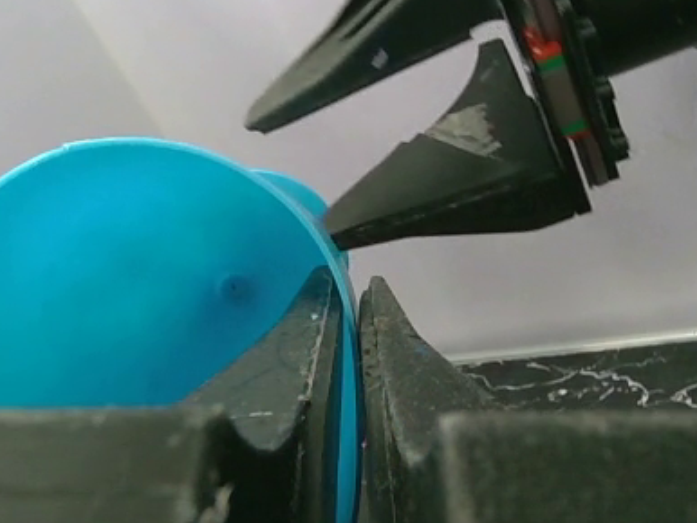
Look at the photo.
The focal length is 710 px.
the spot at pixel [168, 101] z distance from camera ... 79.4 centimeters.
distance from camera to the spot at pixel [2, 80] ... 68.7 centimeters.
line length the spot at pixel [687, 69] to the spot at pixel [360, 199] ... 44.3 centimeters.
